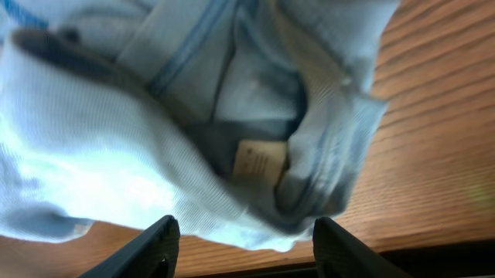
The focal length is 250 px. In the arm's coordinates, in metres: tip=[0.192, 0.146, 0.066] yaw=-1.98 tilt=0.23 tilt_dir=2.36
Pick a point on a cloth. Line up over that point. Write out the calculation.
Cloth: pixel (145, 81)
Going straight down, the gripper lands at: (255, 128)
Offset right in the image ≈ -0.063 m
Offset up in the image ≈ 0.026 m
Image right, in the arm's axes = (cos(yaw), sin(yaw)) = (cos(-1.98), sin(-1.98)) = (-0.398, -0.917)
Image up, in the arm's axes = (-sin(yaw), cos(yaw)) = (0.917, -0.398)
Move = offset right · image right + offset up · image up = -0.063 · (-0.398, -0.917) + 0.026 · (0.917, -0.398) = (0.049, 0.047) m
Target = tip + move = (0.192, 0.146) + (0.049, 0.047) = (0.241, 0.193) m
Length of the move = √(0.049² + 0.047²) = 0.068 m
Lined up to begin with (within 0.02 m)? 0.068 ≥ 0.02, so no
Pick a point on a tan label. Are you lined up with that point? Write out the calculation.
Tan label: pixel (261, 154)
Going straight down, the gripper lands at: (255, 128)
Offset right in the image ≈ 0.005 m
Offset up in the image ≈ -0.016 m
Image right, in the arm's axes = (cos(yaw), sin(yaw)) = (cos(-1.98), sin(-1.98)) = (-0.398, -0.917)
Image up, in the arm's axes = (-sin(yaw), cos(yaw)) = (0.917, -0.398)
Move = offset right · image right + offset up · image up = 0.005 · (-0.398, -0.917) + (-0.016) · (0.917, -0.398) = (-0.017, 0.002) m
Target = tip + move = (0.192, 0.146) + (-0.017, 0.002) = (0.175, 0.148) m
Length of the move = √((-0.017)² + 0.002²) = 0.017 m
Lined up (within 0.02 m)? 0.017 < 0.02, so yes
